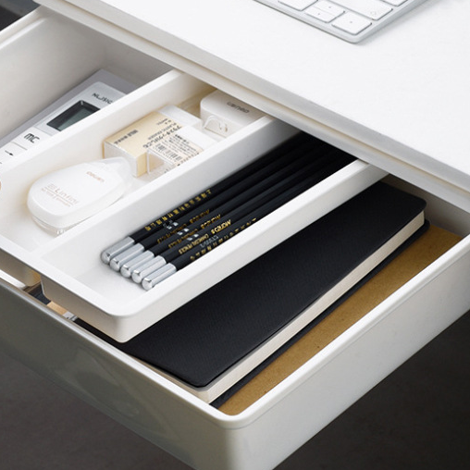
I need the actual distance from the black notebook seen at x=278, y=293 to the black pencil seen at x=206, y=196, not the on-screen one.
1) 9 in
2) 3 in
3) 5 in
4) 15 in

2)

